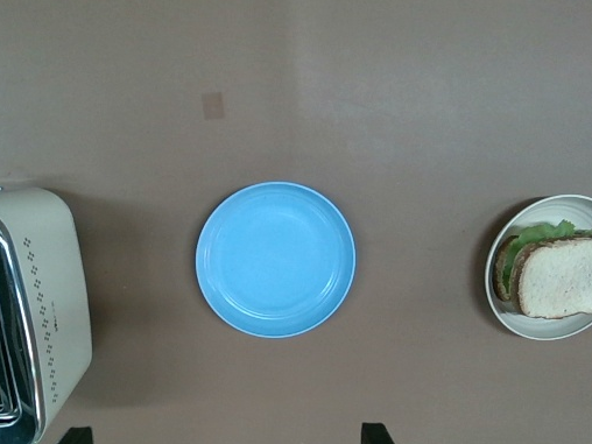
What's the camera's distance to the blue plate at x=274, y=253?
About 57 centimeters.
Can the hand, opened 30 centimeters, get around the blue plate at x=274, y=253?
Yes.
